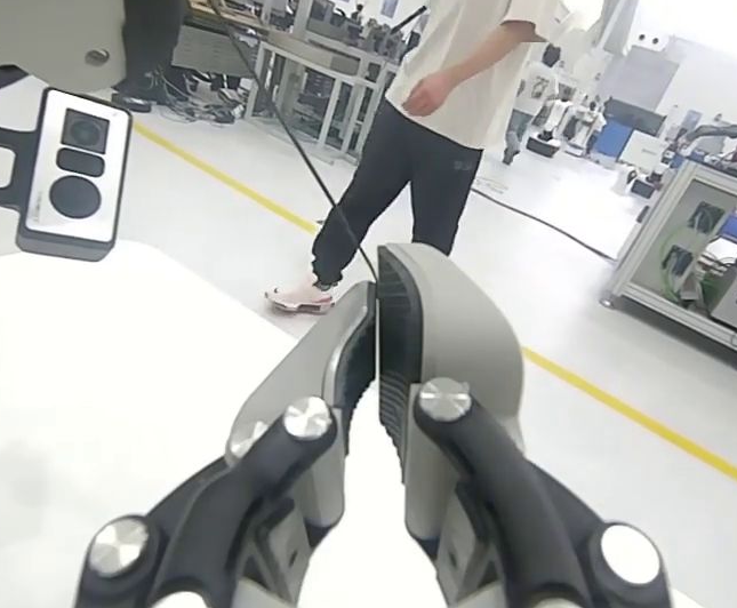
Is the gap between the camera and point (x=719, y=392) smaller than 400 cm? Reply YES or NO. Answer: YES
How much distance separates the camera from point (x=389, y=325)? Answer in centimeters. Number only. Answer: 11.4
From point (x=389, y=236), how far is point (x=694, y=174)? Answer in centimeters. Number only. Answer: 168.7
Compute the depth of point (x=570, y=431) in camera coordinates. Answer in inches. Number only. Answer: 71.5
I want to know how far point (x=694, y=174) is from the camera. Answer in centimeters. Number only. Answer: 268.1
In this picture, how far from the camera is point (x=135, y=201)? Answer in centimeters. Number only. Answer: 227.6
